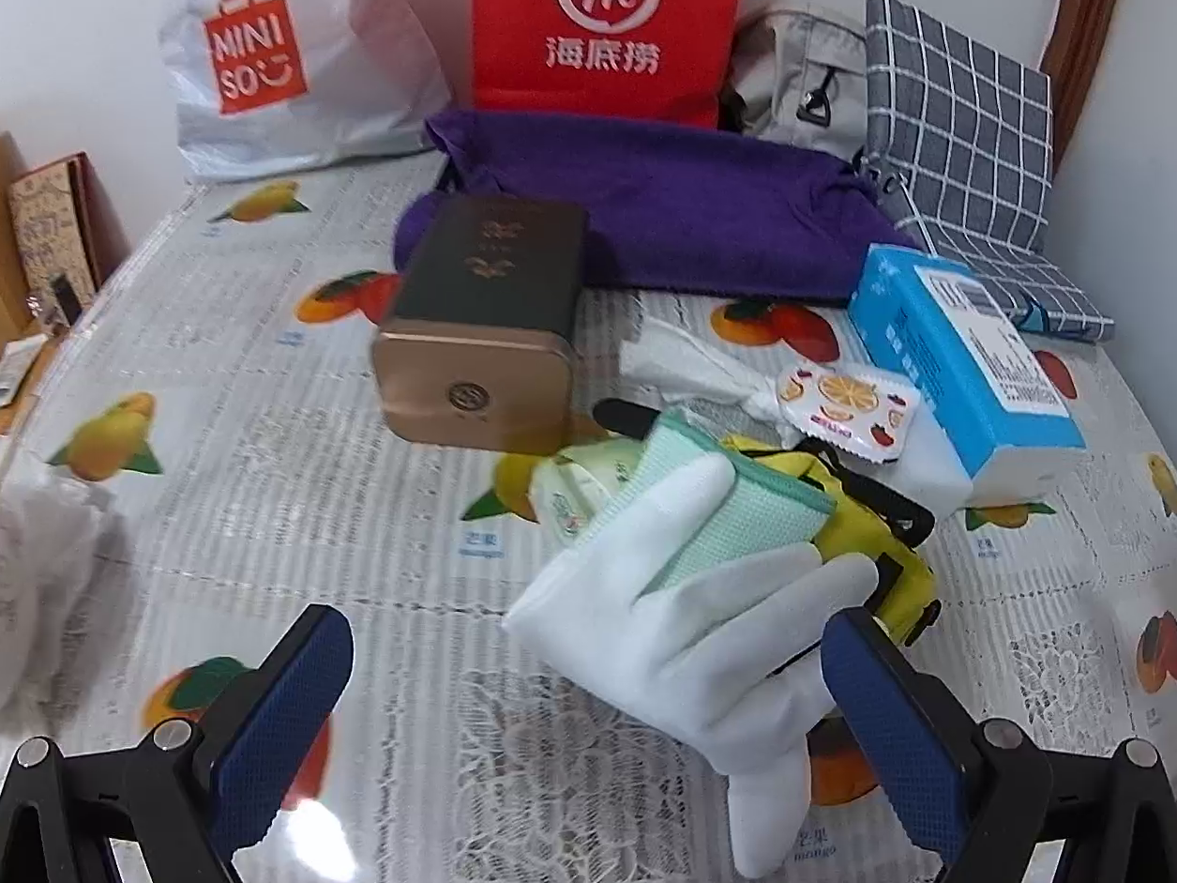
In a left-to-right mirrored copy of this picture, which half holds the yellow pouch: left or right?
left
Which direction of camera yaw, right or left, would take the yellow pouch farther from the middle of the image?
left
